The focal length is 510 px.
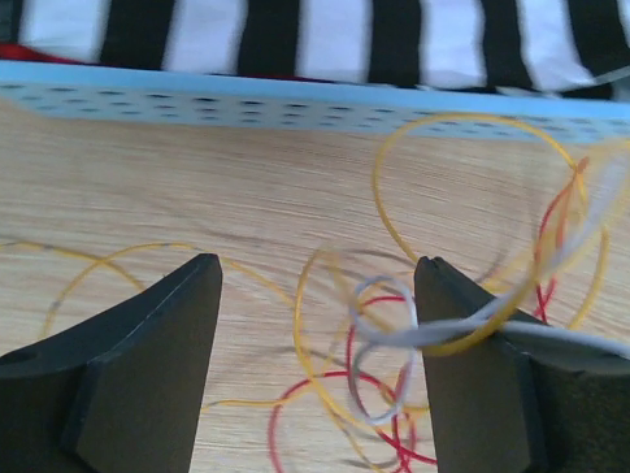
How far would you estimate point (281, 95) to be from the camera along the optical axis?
0.142m

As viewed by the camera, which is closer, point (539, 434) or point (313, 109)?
point (539, 434)

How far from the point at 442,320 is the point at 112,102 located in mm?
129

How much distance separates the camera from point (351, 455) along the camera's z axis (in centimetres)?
22.5

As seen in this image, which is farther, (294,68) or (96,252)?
(96,252)

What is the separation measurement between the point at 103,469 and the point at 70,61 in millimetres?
110

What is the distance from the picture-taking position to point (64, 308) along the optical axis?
0.686ft

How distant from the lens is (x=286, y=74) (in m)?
0.143

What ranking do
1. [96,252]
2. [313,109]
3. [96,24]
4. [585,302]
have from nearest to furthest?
[96,24] < [313,109] < [96,252] < [585,302]

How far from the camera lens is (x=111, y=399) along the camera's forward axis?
0.075 metres

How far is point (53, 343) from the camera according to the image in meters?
0.083

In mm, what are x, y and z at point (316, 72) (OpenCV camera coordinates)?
(0, -47, 144)

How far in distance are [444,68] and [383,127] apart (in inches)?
2.21

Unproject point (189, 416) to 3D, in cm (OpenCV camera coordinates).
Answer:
(-2.9, 4.1, 11.8)

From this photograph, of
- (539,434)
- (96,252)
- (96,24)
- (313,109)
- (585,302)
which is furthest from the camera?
(585,302)

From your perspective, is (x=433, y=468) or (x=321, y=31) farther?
(x=433, y=468)

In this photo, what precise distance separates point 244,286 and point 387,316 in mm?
64

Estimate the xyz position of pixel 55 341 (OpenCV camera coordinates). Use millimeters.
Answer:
(-43, 17, 85)

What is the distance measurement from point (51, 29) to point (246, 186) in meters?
0.103

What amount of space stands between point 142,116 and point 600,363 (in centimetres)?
17.8

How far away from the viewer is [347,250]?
8.89 inches

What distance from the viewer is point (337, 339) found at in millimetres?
225

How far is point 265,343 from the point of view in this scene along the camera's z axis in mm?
220
